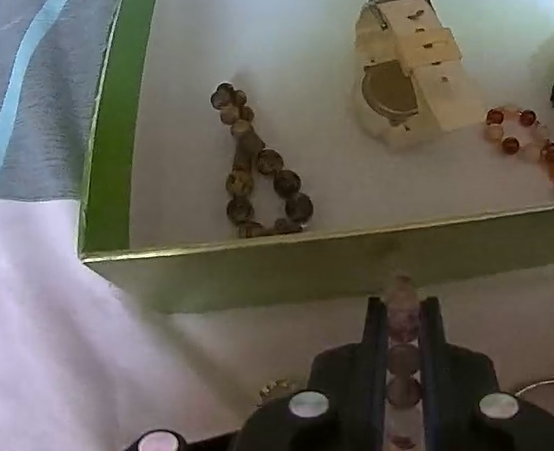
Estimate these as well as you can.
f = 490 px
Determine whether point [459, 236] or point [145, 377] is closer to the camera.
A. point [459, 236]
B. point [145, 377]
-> A. point [459, 236]
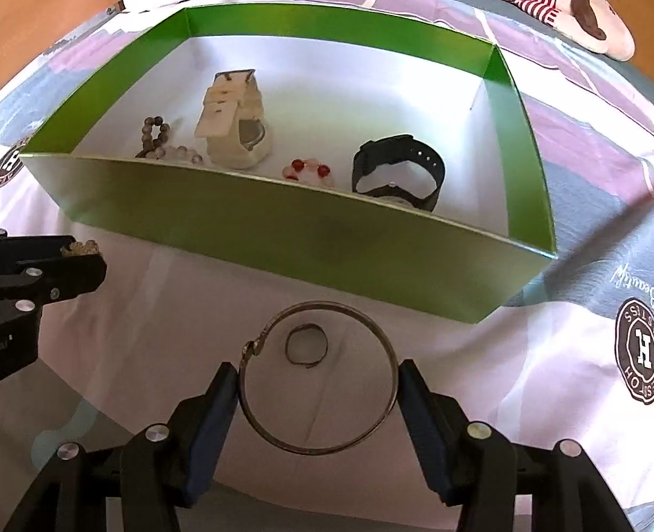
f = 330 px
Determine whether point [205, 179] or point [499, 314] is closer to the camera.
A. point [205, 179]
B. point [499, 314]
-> A. point [205, 179]
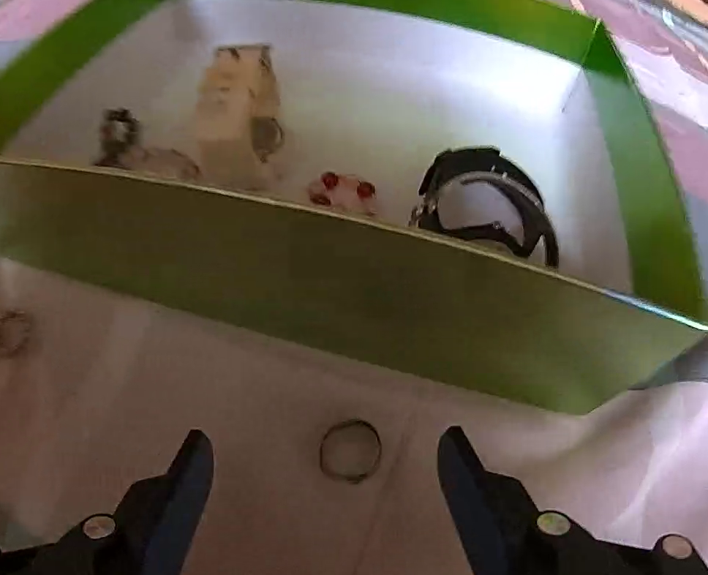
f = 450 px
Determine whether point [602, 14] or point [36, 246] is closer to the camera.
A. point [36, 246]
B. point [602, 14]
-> A. point [36, 246]
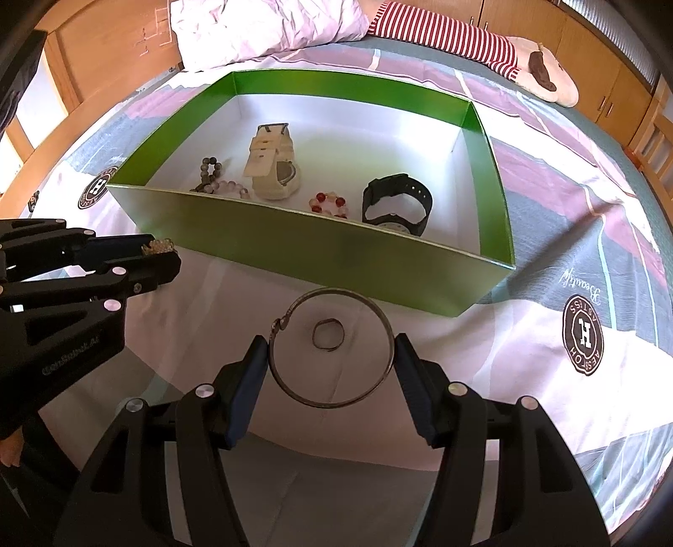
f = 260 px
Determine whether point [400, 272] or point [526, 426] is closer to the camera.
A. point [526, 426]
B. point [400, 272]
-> A. point [526, 426]
